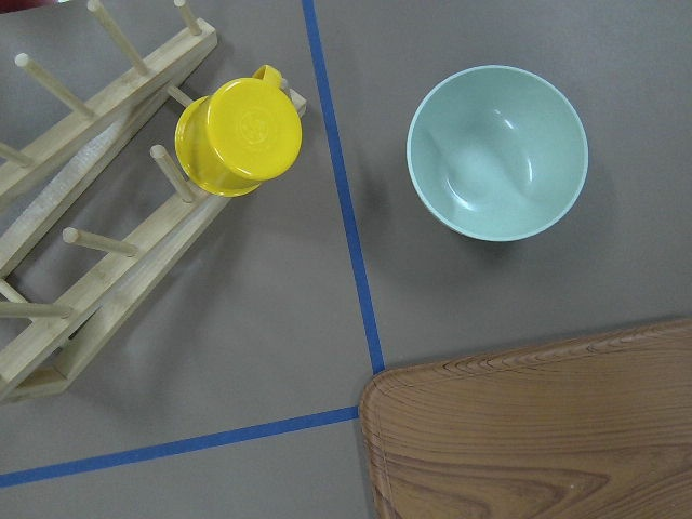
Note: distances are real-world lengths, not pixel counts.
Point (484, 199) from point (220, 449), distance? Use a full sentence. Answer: The distance from point (484, 199) to point (220, 449) is 297 millimeters.
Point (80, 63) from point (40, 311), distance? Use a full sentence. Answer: The distance from point (80, 63) to point (40, 311) is 258 millimeters.
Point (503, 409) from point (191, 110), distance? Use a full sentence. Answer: The distance from point (503, 409) to point (191, 110) is 325 millimeters.
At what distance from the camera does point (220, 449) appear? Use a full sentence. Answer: Seen from the camera, point (220, 449) lies at a depth of 403 millimeters.
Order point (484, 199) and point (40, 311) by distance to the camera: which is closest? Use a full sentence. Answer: In the depth comparison of point (484, 199) and point (40, 311), the closer one is point (40, 311).
